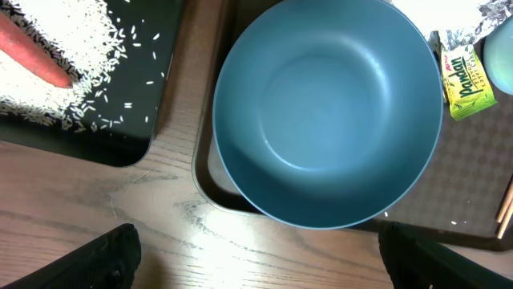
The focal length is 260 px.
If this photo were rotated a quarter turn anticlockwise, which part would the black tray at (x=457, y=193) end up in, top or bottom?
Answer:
top
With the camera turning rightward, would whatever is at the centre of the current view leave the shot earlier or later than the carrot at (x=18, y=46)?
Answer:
later
